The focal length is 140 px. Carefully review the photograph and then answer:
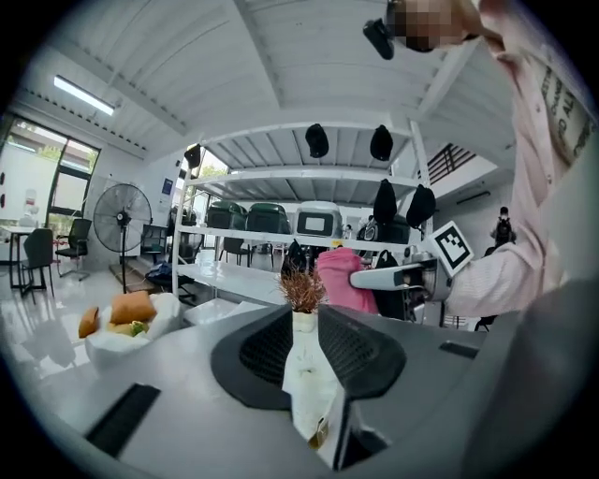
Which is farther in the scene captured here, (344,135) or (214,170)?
(214,170)

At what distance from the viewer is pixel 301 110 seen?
1470 mm

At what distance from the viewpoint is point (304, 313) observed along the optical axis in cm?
47.7

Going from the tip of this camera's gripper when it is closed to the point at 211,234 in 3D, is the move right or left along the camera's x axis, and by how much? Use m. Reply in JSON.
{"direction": "left", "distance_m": 0.692}

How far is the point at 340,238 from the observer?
3.011 feet

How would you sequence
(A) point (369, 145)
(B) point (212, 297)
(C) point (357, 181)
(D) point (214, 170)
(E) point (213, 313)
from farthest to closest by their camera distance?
(D) point (214, 170)
(B) point (212, 297)
(E) point (213, 313)
(A) point (369, 145)
(C) point (357, 181)

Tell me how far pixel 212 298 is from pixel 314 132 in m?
2.083

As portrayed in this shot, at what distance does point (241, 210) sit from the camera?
44.59 inches

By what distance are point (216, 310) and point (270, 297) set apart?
0.962 metres

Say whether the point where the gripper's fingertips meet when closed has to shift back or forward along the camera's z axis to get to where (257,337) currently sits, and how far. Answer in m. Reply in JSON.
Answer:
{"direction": "back", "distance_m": 0.045}

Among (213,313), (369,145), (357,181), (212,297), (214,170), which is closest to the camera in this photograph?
(357,181)

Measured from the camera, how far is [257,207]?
3.372 ft

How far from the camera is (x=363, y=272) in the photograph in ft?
0.635

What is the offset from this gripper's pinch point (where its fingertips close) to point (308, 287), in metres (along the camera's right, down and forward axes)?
(0.009, 0.111, 0.335)

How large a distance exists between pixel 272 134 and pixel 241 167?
0.817 metres

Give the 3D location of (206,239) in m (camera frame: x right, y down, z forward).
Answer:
(-4.070, 0.062, 5.261)

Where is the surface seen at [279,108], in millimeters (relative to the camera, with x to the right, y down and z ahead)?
(-324, -1754, 1513)

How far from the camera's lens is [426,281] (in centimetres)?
15.4

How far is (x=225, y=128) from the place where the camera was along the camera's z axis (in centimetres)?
171.8

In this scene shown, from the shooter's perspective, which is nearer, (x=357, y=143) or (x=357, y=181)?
(x=357, y=181)

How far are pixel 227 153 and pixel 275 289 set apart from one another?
4.814 ft

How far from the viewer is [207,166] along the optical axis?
4350 millimetres

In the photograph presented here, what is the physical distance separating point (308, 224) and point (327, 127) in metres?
0.750

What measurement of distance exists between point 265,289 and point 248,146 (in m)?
1.311

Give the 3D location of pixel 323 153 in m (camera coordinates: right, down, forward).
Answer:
(0.131, -0.548, 0.839)

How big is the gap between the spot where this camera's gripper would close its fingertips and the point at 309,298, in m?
0.376

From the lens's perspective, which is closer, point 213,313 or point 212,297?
point 213,313
